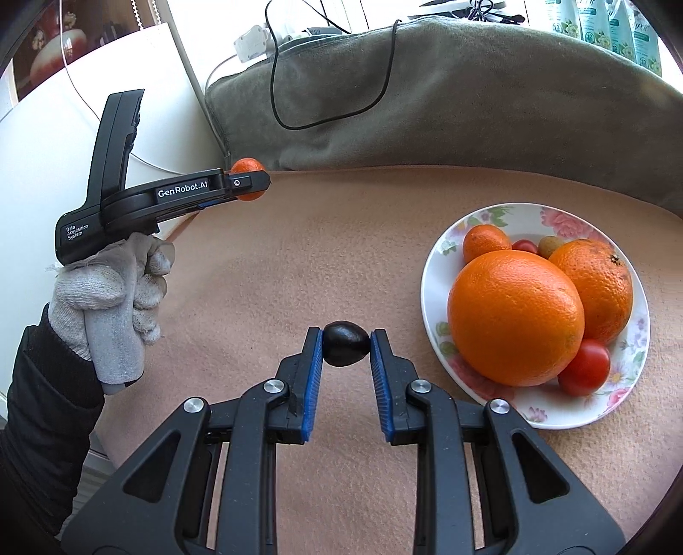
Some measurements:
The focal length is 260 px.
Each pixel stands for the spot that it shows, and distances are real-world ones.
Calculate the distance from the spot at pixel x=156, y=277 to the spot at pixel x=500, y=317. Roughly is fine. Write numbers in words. two hundred twenty-three millimetres
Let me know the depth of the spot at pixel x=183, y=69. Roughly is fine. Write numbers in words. three hundred five millimetres
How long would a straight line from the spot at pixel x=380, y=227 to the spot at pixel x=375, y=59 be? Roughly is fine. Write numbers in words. one hundred ninety-one millimetres
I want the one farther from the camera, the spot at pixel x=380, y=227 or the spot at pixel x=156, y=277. the spot at pixel x=380, y=227
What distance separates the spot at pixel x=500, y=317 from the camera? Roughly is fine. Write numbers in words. ninety-two millimetres
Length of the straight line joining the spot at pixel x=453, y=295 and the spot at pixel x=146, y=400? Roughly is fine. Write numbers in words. two hundred seventy millimetres
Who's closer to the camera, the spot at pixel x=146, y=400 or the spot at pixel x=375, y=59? the spot at pixel x=146, y=400
